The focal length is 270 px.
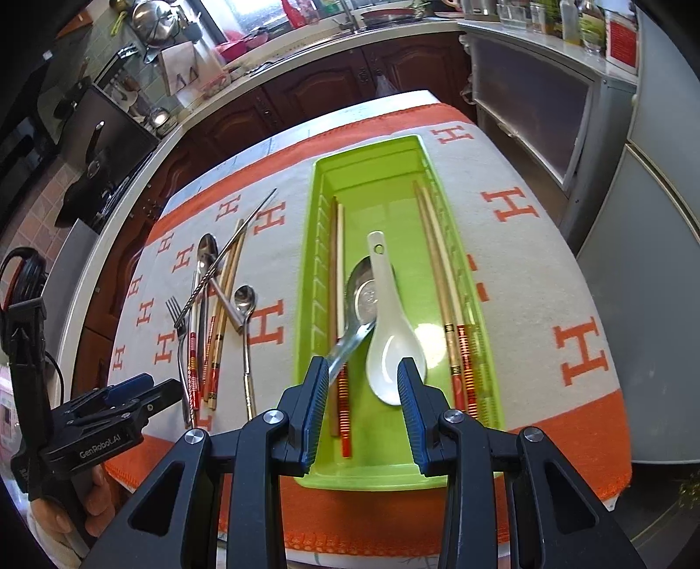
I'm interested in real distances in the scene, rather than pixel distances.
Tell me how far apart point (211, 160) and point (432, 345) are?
1145mm

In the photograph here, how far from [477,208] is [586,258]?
511mm

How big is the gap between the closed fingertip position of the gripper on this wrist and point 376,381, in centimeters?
5.7

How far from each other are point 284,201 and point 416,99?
0.323m

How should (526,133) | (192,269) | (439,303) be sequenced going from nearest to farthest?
(439,303), (192,269), (526,133)

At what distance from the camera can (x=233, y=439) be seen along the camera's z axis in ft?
0.236

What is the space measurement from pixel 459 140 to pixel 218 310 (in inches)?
14.11

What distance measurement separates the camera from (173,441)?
0.214m

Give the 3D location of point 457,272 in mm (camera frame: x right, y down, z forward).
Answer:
(67, -20, 179)

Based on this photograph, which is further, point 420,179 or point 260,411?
point 420,179

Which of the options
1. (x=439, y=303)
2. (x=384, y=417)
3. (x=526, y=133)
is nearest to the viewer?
(x=384, y=417)

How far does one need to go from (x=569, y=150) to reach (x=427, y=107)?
1.153 ft

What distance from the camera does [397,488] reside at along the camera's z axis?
0.365ft

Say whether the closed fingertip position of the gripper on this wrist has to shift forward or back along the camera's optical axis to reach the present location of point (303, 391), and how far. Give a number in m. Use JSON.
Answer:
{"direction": "back", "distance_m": 0.034}

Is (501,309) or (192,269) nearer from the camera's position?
(501,309)

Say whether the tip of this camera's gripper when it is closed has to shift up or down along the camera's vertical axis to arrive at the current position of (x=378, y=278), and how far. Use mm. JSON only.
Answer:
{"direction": "up", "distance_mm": 53}

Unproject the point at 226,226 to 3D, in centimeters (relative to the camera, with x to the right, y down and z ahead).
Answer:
(-19.7, -10.8, 34.5)

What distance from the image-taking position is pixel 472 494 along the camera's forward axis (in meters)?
0.048

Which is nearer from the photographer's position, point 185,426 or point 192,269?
point 185,426

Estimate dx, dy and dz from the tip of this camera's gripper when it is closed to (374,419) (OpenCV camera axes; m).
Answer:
(0.008, 0.046, 0.046)

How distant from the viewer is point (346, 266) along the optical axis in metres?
0.241

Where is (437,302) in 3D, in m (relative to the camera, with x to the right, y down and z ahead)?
(0.058, 0.001, 0.200)

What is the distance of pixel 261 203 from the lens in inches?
12.88

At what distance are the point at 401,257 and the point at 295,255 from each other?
11.2cm

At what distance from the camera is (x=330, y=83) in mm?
702

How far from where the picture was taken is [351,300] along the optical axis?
0.709 ft

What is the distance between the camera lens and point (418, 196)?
0.821 feet
